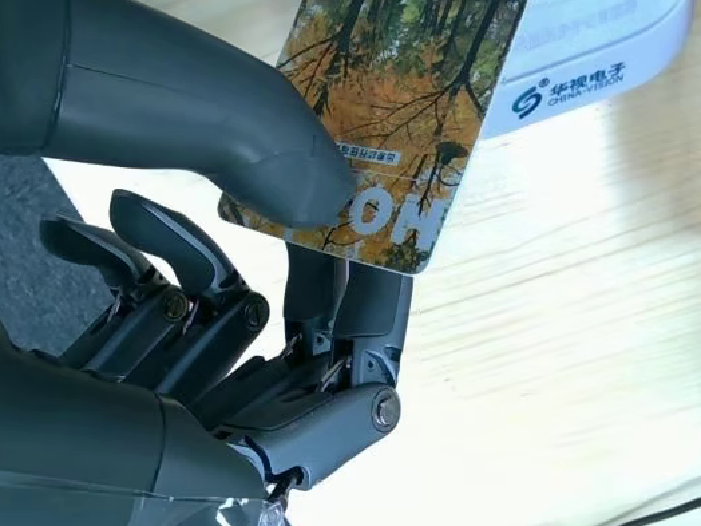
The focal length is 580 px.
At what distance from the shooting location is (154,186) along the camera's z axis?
0.776 feet

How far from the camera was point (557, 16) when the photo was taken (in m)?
0.18

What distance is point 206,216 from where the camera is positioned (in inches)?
9.79

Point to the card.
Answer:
(396, 86)

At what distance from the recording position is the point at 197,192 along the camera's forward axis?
0.24 metres

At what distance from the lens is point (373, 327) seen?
0.13 m

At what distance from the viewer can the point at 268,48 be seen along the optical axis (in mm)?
216
